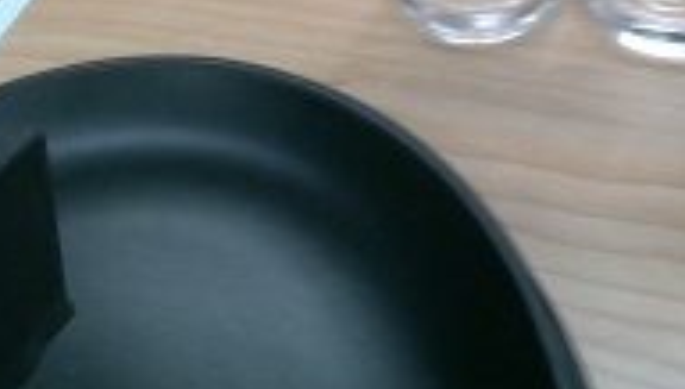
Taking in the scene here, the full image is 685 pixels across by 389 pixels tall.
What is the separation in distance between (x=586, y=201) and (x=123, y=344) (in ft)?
0.40

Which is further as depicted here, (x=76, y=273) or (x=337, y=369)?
(x=76, y=273)

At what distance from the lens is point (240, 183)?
0.668 feet

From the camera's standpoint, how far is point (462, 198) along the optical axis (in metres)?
0.17

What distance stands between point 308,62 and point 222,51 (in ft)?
0.10

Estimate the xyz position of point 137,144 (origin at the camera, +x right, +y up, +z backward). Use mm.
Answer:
(-55, 14, -211)

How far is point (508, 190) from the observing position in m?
0.21

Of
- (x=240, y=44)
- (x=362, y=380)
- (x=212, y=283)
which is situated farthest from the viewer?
(x=240, y=44)

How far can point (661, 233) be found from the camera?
19.4 cm

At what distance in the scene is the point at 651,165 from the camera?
0.20 m

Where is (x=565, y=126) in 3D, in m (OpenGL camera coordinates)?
(0.063, 0.019, -0.217)

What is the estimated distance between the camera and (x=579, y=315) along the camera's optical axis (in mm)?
187

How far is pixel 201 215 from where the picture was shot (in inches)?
8.08

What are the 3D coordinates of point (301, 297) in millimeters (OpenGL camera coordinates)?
(-10, -24, -190)

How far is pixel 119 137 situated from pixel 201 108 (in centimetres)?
2.5

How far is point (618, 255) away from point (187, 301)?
108mm

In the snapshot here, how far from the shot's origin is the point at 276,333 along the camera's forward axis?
188 millimetres

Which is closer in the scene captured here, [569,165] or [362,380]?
[362,380]

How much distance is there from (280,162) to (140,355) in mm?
57

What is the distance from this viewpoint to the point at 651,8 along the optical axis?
8.29 inches

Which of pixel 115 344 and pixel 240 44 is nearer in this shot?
pixel 115 344

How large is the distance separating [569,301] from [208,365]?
0.09 m

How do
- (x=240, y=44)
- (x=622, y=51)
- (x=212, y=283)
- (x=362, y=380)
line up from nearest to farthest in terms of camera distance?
(x=362, y=380), (x=212, y=283), (x=622, y=51), (x=240, y=44)
